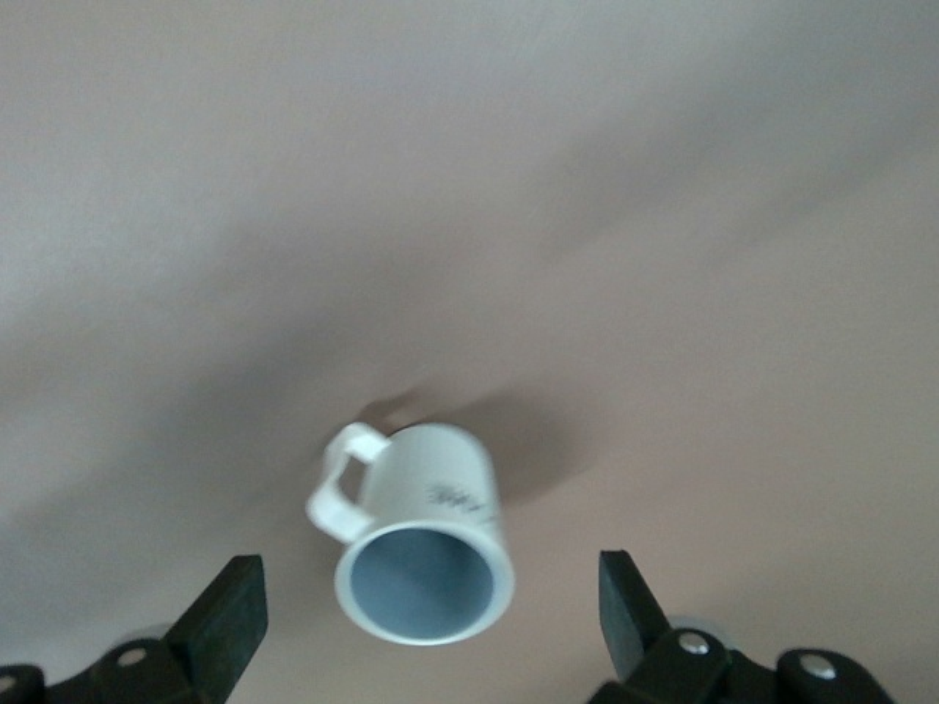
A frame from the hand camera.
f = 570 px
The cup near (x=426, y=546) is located 16.9cm from the end effector's fingertips.
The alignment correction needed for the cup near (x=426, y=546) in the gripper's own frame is 1.5cm to the left and 6.8cm down.
